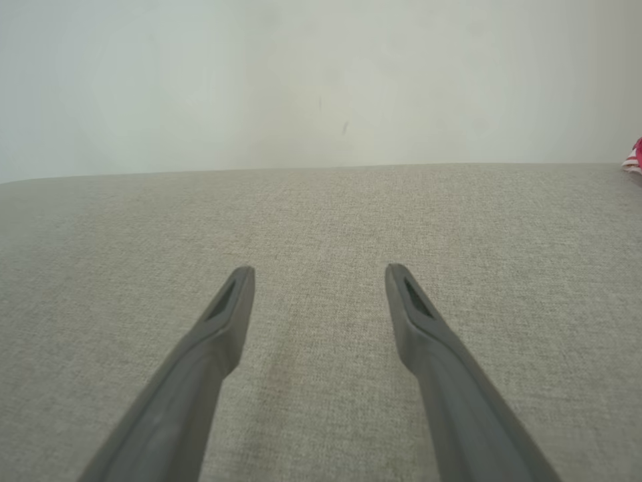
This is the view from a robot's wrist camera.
The scene depth at the white wall @ 331,81 is 45.2 centimetres.
Between the surface at 471,236 and the surface at 448,200, the one more in the foreground is the surface at 471,236.
The range from the camera to the surface at 517,43 is 37.9 centimetres.
The photo places the surface at 416,108 at a depth of 44.3 centimetres.
Measured from the camera, the surface at 333,274 is 17.7 centimetres away.
Seen from the camera, the surface at 524,292 lies at a depth of 15.0 centimetres.
The surface at 507,270 lies at roughly 16.5 centimetres from the camera.
